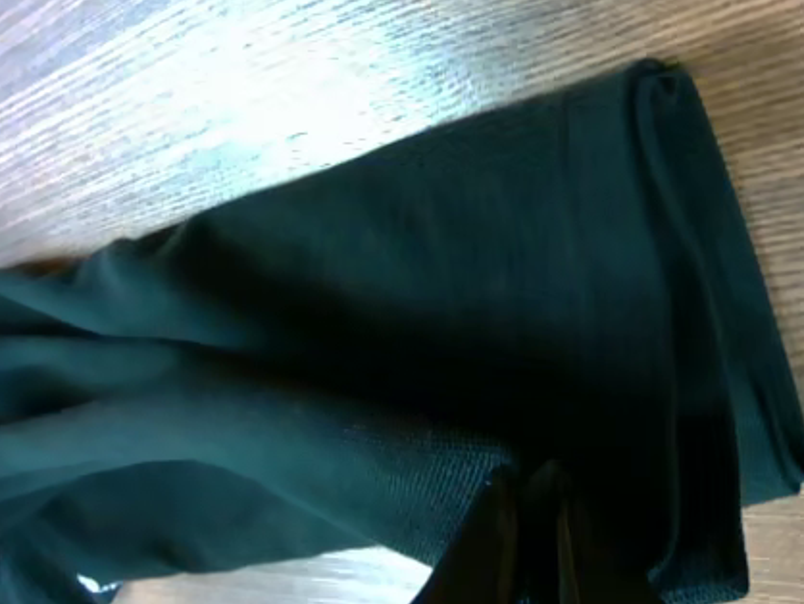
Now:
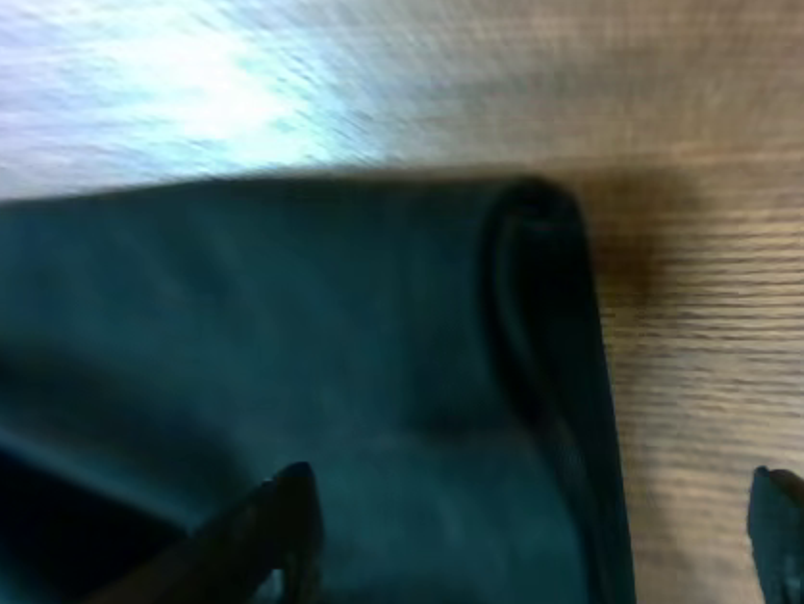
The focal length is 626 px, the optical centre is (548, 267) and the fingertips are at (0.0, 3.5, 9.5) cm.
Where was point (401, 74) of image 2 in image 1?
[520, 2]
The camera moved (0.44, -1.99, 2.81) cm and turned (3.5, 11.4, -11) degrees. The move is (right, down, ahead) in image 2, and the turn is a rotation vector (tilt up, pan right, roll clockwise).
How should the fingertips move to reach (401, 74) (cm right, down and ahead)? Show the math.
In image 1: (520, 2)
Lens distortion: small
Without the rotation = (520, 2) rotated by (-3.5, -11.4, 11) degrees = (443, 29)
Parallax in y = 29 - 74 = -45 px
Pixels from centre = 29 - 267 = -238 px
Depth = (focal length * move down - pixels from centre * move ahead) / parallax = (626 * (-1.99) - (-238) * 2.81) / (-45) = (-1245.74 - (-668.78)) / (-45) = -576.96 / (-45) = 12.8 cm
Right of the camera = (x - centre x) * depth / focal length = (401 - 548) * 12.8 / 626 = -3.0 cm
Down from the camera = (y - centre y) * depth / focal length = (74 - 267) * 12.8 / 626 = -3.9 cm
From the fingertips = (right, down, depth) - fingertips = (-3.0, -3.9, 12.8) - (0.0, 3.5, 9.5) = (-3.0, -7.4, 3.3) cm
Between the fingers? no
